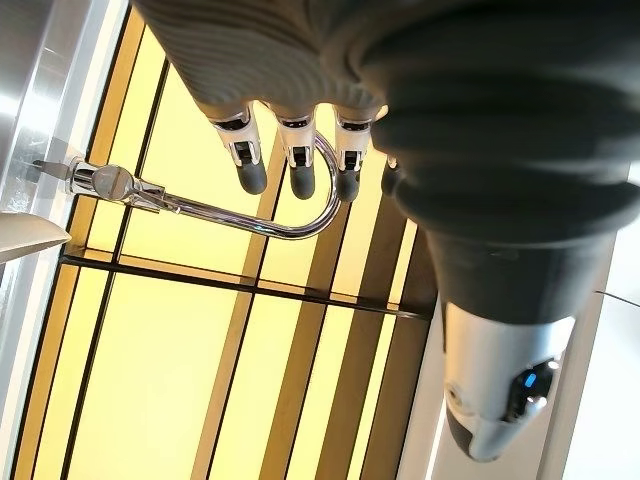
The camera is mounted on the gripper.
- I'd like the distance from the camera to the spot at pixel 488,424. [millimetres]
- 77 millimetres
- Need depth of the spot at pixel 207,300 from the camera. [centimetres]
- 75.6 centimetres
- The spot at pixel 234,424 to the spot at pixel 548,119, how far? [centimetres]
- 93.9 centimetres
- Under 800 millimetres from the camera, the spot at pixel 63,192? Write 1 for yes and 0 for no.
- 1
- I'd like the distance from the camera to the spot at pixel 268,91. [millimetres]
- 86 millimetres
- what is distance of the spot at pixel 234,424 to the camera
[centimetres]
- 82.1 centimetres
